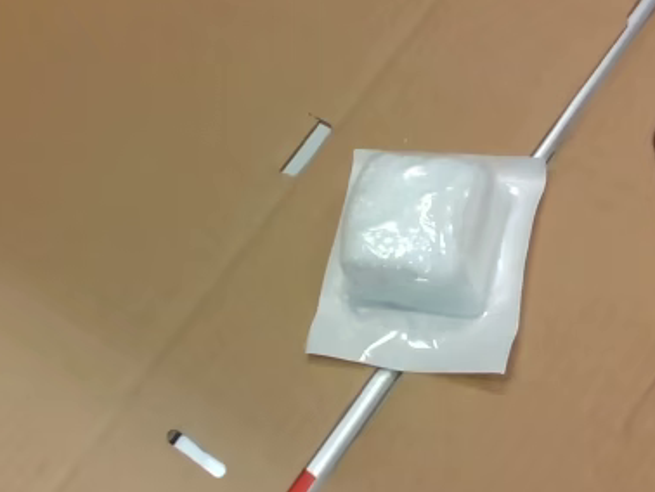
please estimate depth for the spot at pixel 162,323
About 41.4 cm
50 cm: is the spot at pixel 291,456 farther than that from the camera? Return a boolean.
False
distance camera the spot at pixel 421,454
About 36.5 cm
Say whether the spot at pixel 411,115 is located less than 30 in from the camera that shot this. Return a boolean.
True
